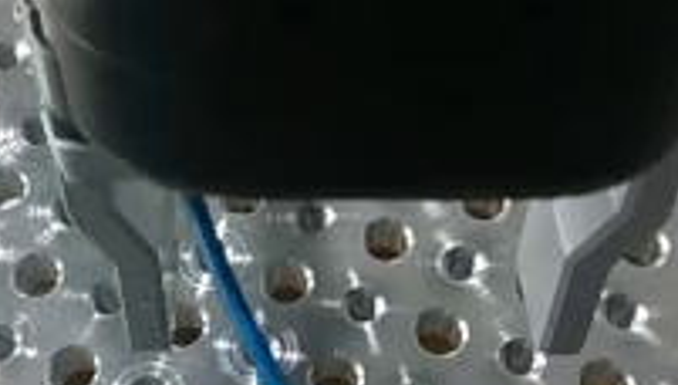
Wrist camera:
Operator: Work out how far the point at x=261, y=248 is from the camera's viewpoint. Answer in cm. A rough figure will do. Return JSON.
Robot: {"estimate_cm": 18}
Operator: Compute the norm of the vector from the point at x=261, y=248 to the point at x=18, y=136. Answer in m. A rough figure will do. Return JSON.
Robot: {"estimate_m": 0.05}
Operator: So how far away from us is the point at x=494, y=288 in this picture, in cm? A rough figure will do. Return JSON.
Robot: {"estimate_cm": 18}
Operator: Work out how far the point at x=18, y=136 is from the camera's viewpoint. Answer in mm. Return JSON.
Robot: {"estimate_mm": 196}
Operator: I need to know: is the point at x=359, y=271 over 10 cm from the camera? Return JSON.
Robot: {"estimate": true}
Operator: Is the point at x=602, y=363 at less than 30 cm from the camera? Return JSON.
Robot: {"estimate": true}
